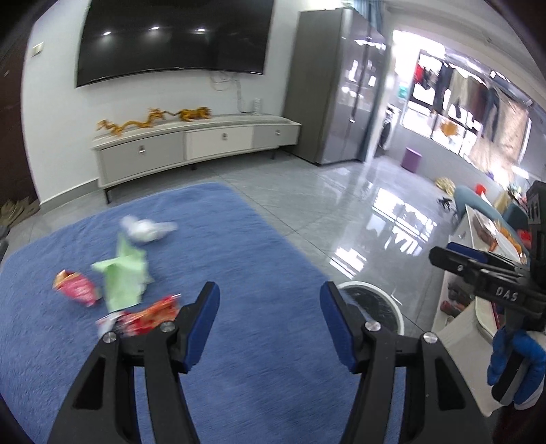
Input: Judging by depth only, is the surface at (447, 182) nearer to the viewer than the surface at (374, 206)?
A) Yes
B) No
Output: B
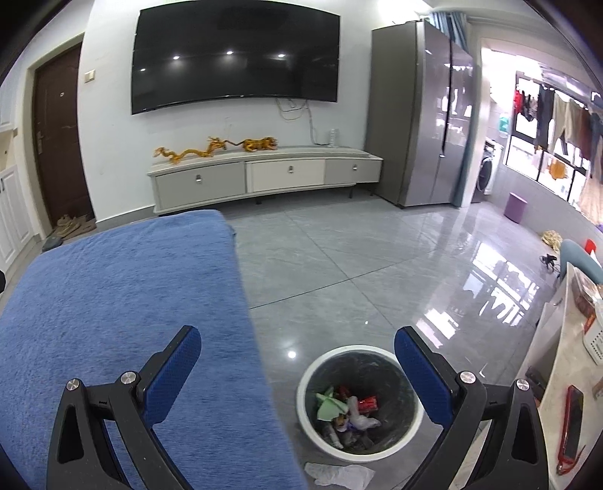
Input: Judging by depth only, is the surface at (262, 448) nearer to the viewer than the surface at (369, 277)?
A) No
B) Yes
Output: B
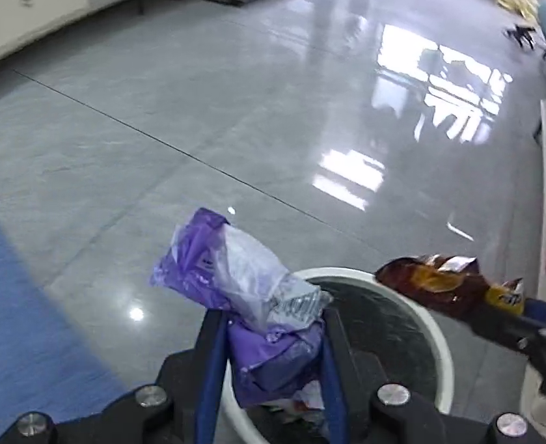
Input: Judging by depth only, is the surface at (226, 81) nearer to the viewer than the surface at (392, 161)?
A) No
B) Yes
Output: A
